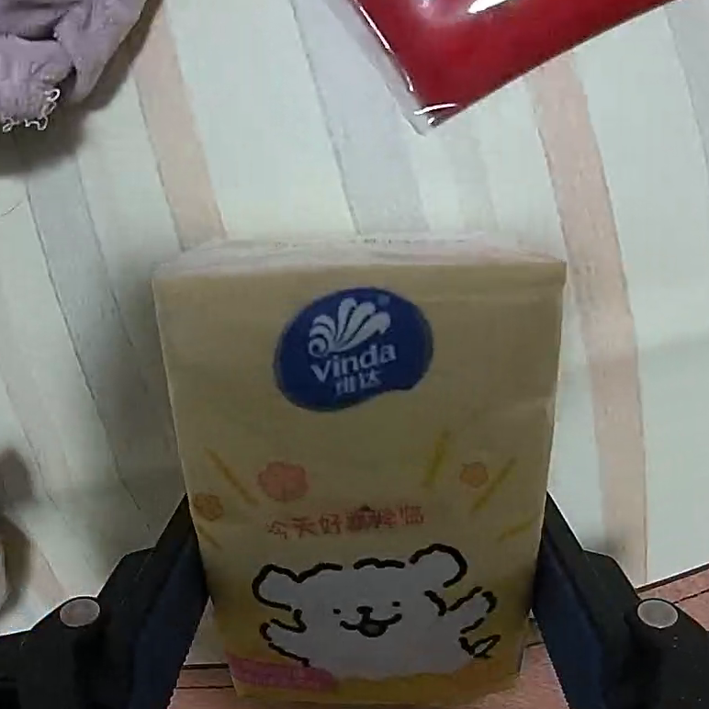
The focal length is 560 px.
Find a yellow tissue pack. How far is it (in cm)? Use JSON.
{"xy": [362, 429], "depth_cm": 7.8}
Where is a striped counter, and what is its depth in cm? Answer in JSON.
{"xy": [692, 245], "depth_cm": 9.9}
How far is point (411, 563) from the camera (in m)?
0.086
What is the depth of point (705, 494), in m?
0.114
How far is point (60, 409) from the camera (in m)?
0.118
